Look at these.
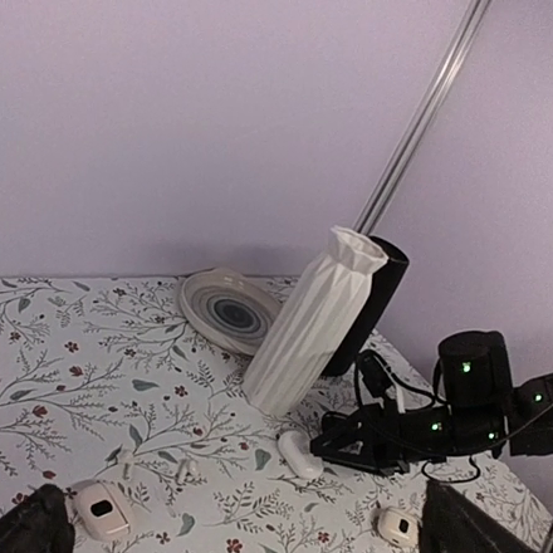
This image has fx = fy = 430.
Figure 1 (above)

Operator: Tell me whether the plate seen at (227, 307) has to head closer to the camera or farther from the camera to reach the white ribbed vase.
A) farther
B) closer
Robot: B)
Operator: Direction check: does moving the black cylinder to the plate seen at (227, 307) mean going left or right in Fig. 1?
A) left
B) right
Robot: A)
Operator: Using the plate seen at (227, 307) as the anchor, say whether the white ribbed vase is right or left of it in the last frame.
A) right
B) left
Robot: A)
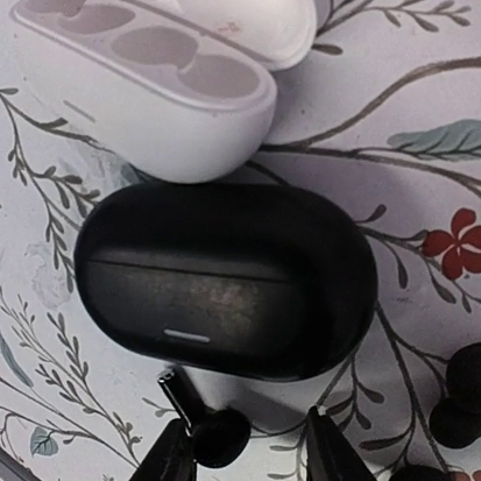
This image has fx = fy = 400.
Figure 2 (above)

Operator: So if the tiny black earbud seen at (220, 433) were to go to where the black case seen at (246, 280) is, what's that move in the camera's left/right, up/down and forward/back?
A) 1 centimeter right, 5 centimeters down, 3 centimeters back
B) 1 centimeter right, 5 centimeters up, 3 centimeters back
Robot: B)
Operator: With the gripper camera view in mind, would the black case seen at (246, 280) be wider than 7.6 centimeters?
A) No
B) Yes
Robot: A)
